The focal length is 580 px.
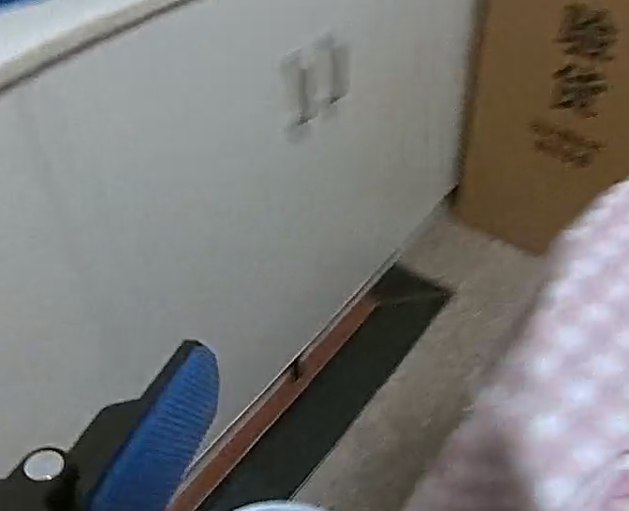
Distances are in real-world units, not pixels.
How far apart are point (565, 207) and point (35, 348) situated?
3.462ft

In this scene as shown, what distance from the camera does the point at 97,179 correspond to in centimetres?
53.9

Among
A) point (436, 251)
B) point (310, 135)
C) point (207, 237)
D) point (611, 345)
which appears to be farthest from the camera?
point (436, 251)

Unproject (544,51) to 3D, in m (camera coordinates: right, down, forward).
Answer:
(0.433, -0.391, 0.990)

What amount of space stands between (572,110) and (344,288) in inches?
22.40

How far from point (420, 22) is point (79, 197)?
0.645 m

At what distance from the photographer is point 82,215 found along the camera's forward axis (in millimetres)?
543

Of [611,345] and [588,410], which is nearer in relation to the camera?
[588,410]

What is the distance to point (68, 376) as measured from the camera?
1.990ft

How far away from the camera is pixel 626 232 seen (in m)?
0.325

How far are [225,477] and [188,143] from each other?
0.617 meters

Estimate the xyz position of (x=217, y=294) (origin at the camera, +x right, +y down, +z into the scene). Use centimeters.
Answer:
(-13.3, 5.4, 78.0)

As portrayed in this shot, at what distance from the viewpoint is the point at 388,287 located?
1.257 meters

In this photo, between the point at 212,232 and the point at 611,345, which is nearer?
the point at 611,345

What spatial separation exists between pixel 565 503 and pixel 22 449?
0.588 m

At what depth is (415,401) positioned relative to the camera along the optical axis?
1.049 metres

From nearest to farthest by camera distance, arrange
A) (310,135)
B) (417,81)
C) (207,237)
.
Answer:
(207,237) → (310,135) → (417,81)

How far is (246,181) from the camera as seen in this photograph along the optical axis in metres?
0.727

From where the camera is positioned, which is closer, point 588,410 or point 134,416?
point 134,416

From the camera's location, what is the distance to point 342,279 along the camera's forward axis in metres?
1.079

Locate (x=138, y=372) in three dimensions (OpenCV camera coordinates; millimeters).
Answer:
(-229, 152, 706)

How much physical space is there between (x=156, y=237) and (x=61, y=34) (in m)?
0.262

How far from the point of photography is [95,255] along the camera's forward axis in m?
0.578
